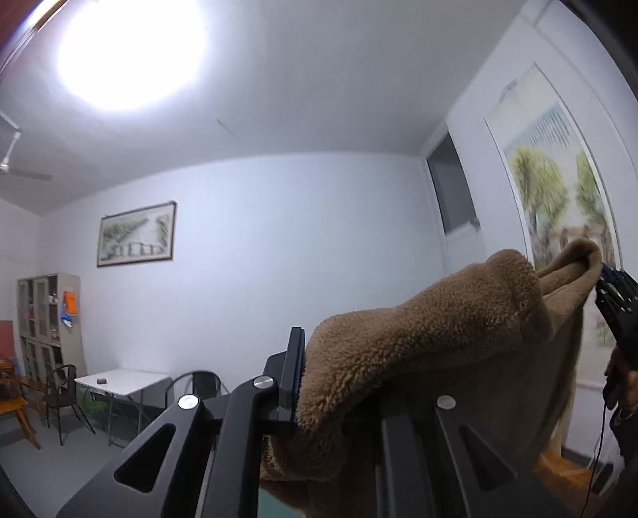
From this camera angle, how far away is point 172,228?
223.0 centimetres

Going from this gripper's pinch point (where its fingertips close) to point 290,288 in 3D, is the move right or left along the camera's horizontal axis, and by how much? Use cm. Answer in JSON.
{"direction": "left", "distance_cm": 22.2}

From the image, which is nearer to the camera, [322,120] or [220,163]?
[322,120]

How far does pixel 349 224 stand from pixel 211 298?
5.004 ft

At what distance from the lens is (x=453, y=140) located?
1884 mm

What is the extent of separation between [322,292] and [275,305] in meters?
0.45

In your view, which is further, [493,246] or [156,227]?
[156,227]

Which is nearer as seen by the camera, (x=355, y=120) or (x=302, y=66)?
(x=302, y=66)

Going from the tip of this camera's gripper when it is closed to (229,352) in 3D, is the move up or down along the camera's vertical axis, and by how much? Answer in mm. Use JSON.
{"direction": "down", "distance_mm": 719}

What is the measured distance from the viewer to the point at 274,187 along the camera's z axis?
2.38m

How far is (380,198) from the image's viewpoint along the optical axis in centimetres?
246.9

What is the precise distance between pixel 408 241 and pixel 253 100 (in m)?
2.03

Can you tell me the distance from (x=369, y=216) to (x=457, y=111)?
146.0 cm

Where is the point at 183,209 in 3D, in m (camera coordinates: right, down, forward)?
(-1.379, -0.651, 2.270)

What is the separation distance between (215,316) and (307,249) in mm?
1084

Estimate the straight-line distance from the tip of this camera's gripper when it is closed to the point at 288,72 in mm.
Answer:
2000

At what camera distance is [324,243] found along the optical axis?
2339 mm

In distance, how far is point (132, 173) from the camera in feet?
7.04

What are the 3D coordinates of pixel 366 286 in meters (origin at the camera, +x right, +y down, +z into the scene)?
(0.501, 0.147, 2.310)

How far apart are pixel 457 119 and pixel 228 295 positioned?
277.1 centimetres

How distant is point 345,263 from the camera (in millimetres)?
2327

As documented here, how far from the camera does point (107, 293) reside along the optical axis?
2051mm

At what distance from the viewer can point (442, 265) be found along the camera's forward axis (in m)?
2.42

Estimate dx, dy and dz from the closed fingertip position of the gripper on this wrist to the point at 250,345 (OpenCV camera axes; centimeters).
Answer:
(-58.8, 64.7, 199.8)

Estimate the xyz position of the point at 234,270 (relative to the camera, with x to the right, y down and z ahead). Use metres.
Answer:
(-0.753, -0.006, 2.225)
